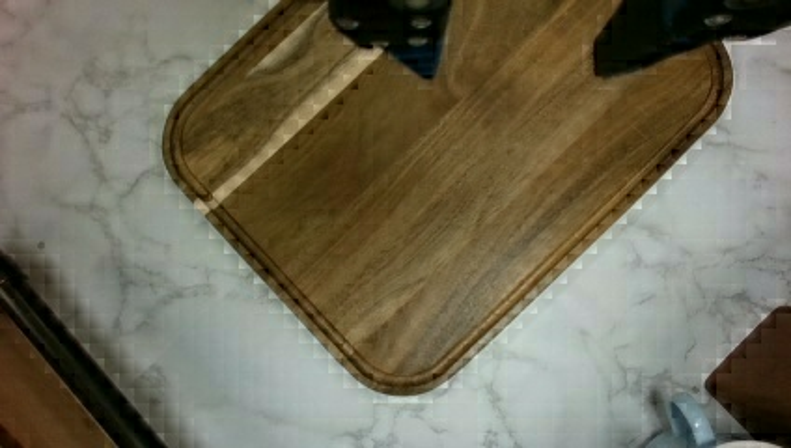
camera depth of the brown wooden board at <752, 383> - 41.0 cm
